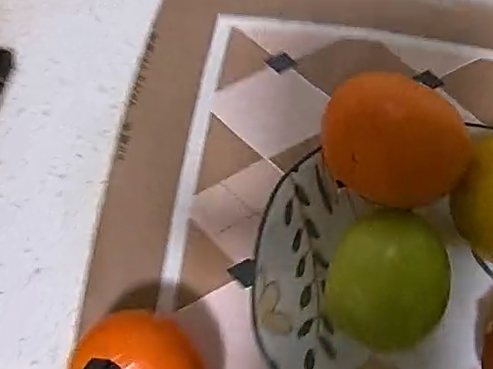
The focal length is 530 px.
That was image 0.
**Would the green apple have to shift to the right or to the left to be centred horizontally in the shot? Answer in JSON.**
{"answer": "left"}

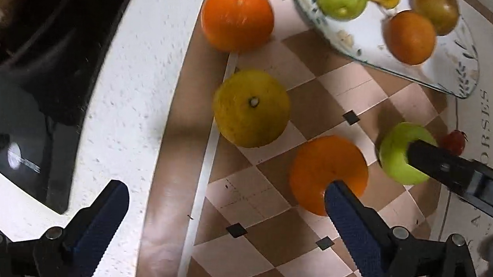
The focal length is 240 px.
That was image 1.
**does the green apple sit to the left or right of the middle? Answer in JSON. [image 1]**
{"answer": "right"}

